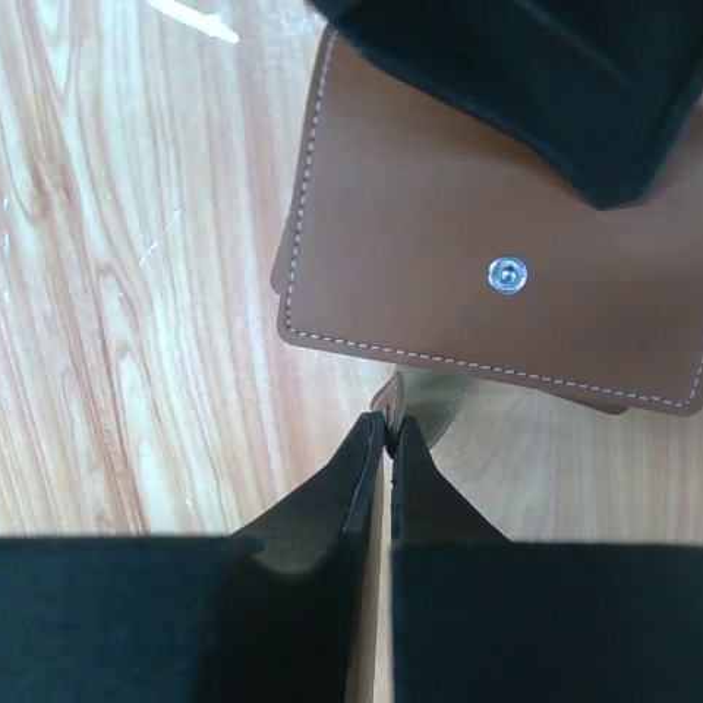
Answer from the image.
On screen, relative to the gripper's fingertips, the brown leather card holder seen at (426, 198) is higher.
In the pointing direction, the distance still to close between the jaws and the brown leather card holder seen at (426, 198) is 33 mm.
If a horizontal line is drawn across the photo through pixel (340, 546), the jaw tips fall above it.
